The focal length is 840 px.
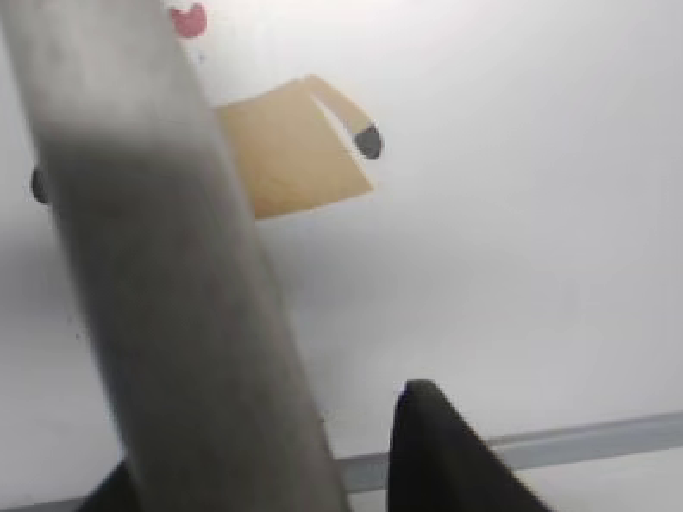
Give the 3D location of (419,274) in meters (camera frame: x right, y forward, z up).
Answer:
(0.016, 0.172, -0.004)

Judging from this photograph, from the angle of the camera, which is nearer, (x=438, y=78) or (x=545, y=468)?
(x=438, y=78)

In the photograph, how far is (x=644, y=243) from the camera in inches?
6.82

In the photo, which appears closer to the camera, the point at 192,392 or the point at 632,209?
the point at 192,392

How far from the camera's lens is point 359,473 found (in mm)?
182

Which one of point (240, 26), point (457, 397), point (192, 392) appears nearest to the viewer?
point (192, 392)

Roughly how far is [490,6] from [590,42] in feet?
0.067

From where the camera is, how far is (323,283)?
0.171 metres

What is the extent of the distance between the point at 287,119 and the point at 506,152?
4.3 centimetres

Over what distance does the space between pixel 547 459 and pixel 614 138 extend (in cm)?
6.9

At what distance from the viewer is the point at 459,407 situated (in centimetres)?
17.9

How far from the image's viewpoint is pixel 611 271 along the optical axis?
0.174 meters

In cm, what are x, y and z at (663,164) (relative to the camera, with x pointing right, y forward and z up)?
(6.3, 17.0, 1.8)

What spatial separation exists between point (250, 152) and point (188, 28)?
0.083 ft

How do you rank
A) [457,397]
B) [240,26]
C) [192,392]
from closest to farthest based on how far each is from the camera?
[192,392]
[240,26]
[457,397]

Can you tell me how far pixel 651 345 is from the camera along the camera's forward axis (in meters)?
0.179

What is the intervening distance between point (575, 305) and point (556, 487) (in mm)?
44

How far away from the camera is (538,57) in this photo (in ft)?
0.536

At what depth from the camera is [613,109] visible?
6.56 inches

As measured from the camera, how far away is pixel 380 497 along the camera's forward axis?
190 mm

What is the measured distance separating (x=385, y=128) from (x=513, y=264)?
3.8cm

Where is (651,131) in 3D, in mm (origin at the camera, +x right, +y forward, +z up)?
(60, 168, 24)
